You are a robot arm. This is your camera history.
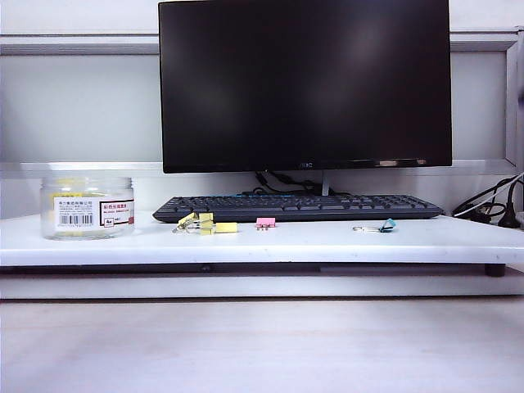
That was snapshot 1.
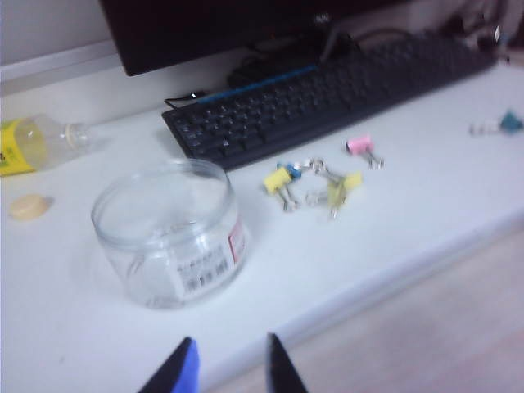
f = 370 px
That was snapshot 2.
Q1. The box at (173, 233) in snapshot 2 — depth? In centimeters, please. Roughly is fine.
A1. Looks like 23 centimeters.

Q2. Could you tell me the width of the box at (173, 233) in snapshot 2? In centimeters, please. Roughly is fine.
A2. Something like 10 centimeters.

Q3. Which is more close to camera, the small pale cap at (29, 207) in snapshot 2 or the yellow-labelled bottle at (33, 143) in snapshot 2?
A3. The small pale cap is the nearer one.

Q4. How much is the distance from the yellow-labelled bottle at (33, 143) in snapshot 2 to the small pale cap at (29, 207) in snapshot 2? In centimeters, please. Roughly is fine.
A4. 10 centimeters or so.

